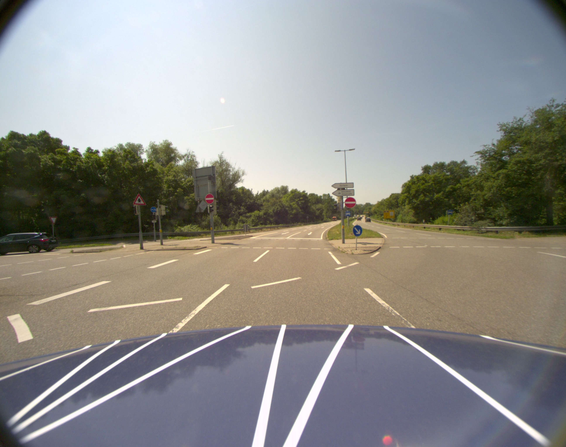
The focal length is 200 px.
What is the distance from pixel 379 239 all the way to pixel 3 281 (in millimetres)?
19520

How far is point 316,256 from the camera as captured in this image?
968cm

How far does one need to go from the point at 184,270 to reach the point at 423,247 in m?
12.5

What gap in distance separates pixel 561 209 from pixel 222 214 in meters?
46.7

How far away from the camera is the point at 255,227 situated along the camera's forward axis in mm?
36056

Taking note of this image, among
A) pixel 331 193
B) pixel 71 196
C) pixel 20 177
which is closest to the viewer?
pixel 331 193

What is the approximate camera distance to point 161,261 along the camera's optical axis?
8.85 m

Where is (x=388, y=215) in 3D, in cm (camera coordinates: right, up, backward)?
(2867, 281, -5466)

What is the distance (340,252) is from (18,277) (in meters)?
12.7

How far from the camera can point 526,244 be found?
13.0 m

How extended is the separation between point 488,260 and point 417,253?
94.2 inches

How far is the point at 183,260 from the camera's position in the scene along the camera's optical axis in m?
9.10

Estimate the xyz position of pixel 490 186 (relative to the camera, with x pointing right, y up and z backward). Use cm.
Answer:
(1894, 365, -1828)

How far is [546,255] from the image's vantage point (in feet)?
28.0

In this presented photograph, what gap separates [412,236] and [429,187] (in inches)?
747

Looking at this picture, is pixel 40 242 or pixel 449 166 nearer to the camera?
pixel 40 242

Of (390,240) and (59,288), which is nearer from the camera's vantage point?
(59,288)

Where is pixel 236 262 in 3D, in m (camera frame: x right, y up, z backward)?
(-2.01, -1.56, -8.36)

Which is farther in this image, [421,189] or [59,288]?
[421,189]

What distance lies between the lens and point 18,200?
19.6m

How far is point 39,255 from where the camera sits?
13.7 meters

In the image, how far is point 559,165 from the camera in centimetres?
1445

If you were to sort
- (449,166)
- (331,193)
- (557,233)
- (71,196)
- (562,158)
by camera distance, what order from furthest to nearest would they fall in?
(449,166)
(71,196)
(557,233)
(562,158)
(331,193)
